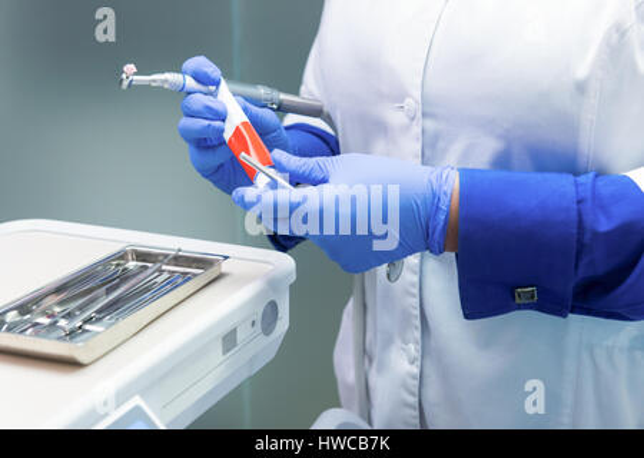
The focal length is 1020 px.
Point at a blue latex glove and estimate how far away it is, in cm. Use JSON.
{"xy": [364, 213], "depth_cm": 79.7}
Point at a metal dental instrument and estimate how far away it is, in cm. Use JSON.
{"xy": [236, 88], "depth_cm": 90.1}
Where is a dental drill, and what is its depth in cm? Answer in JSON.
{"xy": [236, 115], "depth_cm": 83.4}
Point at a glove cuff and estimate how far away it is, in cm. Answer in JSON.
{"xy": [440, 206], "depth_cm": 80.0}
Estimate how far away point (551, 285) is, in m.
0.791
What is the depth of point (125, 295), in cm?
75.9
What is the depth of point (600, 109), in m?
0.815
